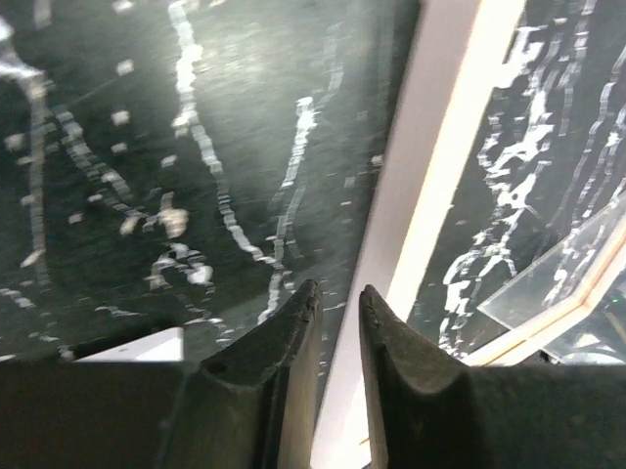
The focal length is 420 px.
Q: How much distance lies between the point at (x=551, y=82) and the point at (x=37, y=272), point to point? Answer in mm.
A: I get 198 mm.
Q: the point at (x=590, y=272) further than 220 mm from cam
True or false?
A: True.
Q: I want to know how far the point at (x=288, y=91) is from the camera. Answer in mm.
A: Its depth is about 112 mm.
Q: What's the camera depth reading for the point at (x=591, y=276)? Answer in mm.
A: Approximately 401 mm.
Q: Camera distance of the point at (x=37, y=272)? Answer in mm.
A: Roughly 103 mm from the viewpoint.
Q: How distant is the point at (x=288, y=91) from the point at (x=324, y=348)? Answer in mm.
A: Best guess: 123 mm.
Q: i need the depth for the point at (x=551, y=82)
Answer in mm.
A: About 176 mm from the camera.
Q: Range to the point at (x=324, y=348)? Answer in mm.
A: The depth is 195 mm.
